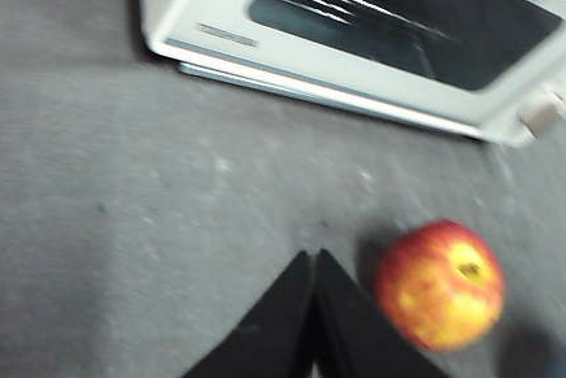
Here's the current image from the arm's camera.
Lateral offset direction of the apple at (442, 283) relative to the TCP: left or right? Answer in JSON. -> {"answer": "right"}
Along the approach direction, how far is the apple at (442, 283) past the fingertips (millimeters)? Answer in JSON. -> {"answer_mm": 181}
